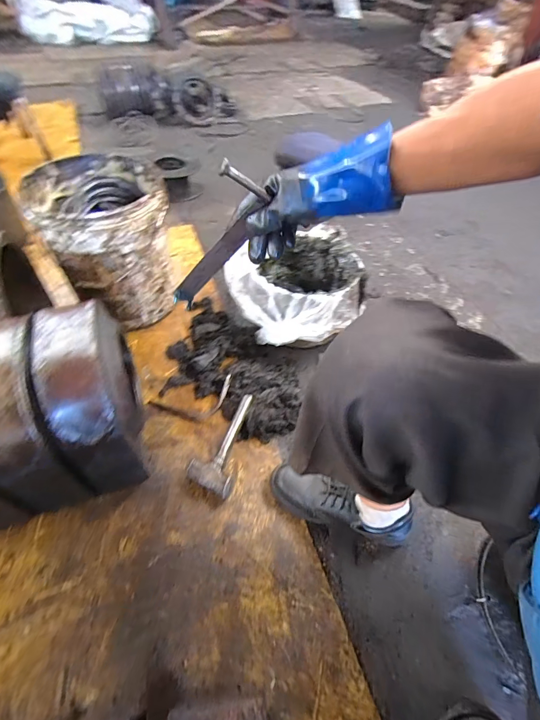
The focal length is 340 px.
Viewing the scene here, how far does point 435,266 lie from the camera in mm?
1257

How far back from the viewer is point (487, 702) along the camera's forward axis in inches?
20.78

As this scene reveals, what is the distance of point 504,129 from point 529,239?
4.080 ft

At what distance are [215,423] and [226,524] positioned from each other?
8.71 inches

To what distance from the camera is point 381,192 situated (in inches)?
15.52

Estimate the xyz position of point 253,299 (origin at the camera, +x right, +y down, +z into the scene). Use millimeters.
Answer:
(-42, -152, 869)

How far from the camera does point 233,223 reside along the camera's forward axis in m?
0.478

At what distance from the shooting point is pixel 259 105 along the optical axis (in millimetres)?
2290

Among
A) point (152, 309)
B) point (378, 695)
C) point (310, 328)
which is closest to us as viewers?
point (378, 695)

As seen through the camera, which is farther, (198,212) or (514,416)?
(198,212)

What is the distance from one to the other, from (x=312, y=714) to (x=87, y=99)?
2.854 m

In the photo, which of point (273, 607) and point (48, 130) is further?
point (48, 130)

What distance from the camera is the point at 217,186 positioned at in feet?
5.030

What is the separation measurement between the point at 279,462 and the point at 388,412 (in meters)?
0.507

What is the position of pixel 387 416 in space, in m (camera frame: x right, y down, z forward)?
(0.095, 0.046, 0.277)

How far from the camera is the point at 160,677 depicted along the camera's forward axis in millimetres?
529

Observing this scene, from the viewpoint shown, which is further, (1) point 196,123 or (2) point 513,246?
(1) point 196,123

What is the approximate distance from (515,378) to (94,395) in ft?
1.725

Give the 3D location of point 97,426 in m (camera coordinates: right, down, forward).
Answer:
(-0.267, 0.103, 0.532)

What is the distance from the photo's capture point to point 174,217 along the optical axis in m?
1.395

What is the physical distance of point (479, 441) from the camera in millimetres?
287

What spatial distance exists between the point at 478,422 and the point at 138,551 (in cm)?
61.8

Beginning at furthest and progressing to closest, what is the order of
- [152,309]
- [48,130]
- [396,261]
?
[48,130], [396,261], [152,309]
